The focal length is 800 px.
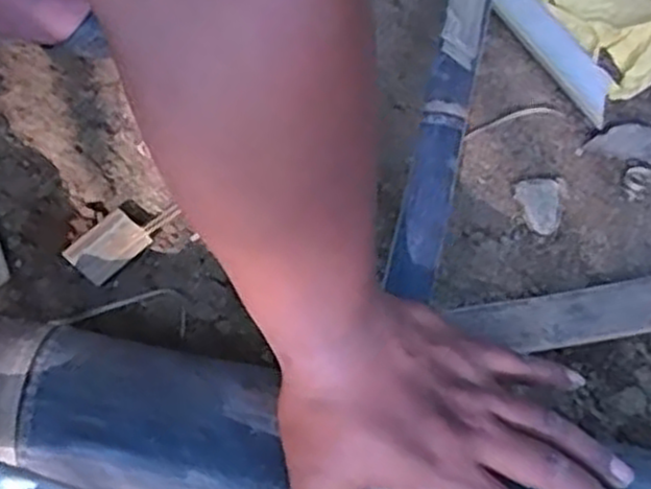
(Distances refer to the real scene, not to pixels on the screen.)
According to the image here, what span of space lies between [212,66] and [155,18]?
2.2 cm

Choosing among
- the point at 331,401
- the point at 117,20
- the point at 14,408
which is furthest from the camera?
the point at 14,408

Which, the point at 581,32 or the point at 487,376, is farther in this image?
the point at 581,32

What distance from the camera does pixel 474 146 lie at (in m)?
0.584

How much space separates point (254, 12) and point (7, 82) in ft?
1.440

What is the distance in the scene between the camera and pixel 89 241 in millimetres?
545

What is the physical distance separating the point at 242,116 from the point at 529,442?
0.750 ft

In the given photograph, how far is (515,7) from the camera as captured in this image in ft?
1.953

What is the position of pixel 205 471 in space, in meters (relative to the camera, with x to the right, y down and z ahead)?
(-0.063, 0.118, 0.417)

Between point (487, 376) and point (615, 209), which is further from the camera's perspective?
point (615, 209)

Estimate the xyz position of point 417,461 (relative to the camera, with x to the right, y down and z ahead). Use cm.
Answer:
(4.2, 10.0, 37.1)

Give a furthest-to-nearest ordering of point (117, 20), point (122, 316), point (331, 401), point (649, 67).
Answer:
point (649, 67), point (122, 316), point (331, 401), point (117, 20)

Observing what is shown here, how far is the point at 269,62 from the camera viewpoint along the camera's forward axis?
0.765 ft

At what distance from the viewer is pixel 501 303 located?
0.525 m

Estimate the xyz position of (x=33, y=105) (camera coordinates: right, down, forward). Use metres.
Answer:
(-0.217, -0.104, 0.591)

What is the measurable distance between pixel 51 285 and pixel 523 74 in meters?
0.367

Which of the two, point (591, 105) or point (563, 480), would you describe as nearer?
point (563, 480)

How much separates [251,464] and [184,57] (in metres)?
0.240

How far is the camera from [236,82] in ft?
0.787

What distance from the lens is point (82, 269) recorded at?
53.9 centimetres

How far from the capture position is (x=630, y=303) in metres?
0.516

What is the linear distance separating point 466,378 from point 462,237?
0.548 feet

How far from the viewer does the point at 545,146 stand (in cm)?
58.0
